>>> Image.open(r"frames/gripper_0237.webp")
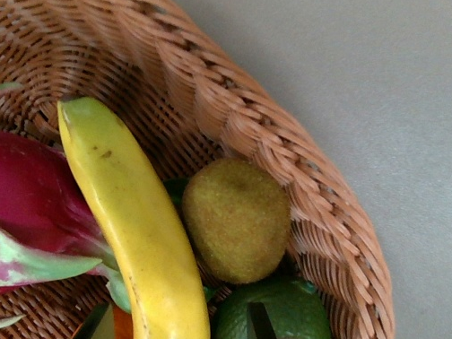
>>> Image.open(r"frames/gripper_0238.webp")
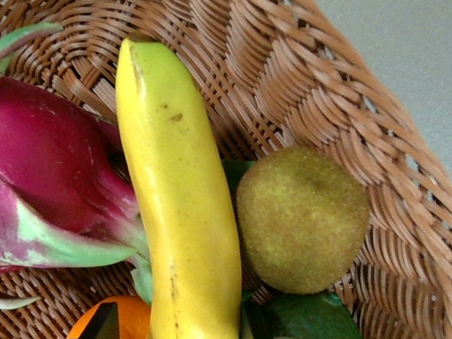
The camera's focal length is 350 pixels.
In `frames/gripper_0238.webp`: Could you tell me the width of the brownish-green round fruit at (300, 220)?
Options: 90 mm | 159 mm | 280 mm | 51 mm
51 mm
